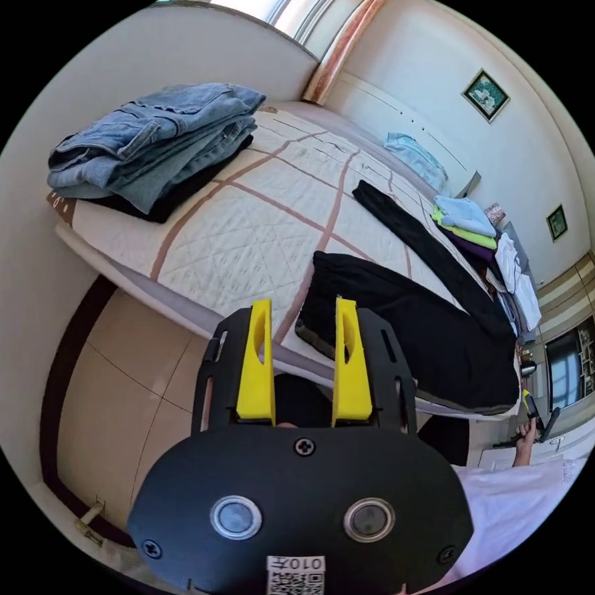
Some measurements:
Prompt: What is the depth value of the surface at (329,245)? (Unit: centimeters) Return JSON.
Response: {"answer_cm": 33.4}

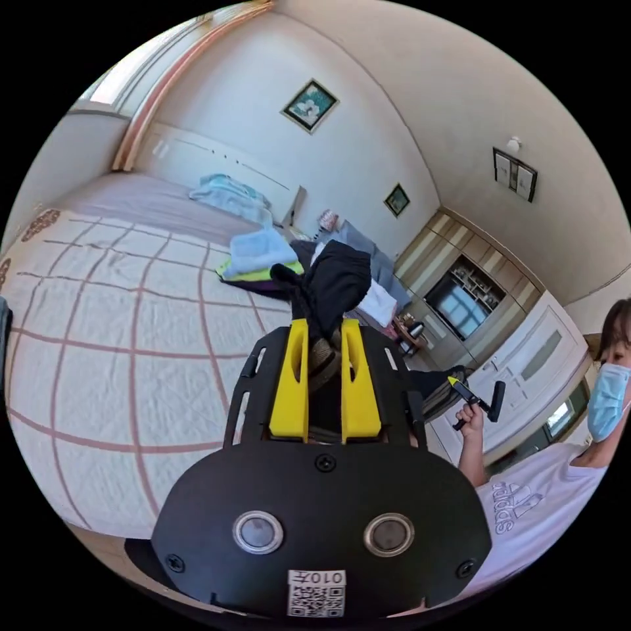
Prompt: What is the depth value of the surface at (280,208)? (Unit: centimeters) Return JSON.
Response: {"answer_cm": 237.3}

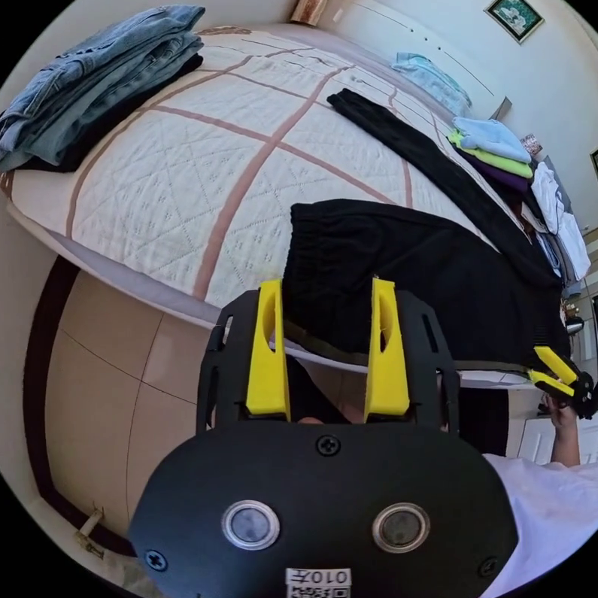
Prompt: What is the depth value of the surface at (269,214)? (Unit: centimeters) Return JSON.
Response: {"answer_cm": 21.7}

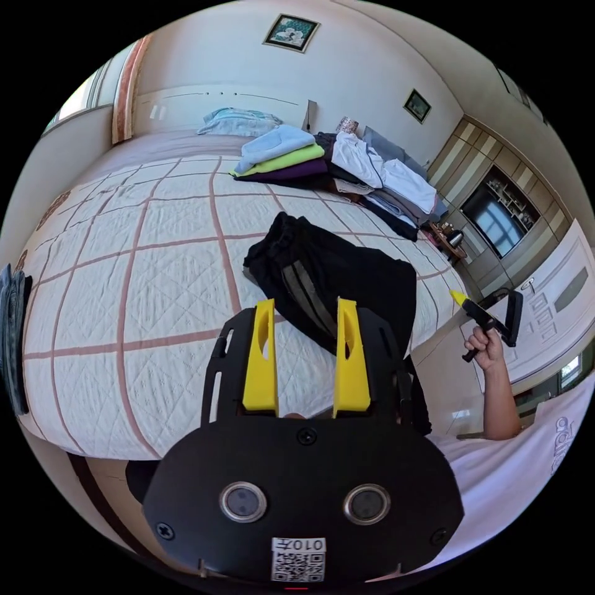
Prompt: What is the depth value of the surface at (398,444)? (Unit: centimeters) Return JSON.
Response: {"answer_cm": 4.1}

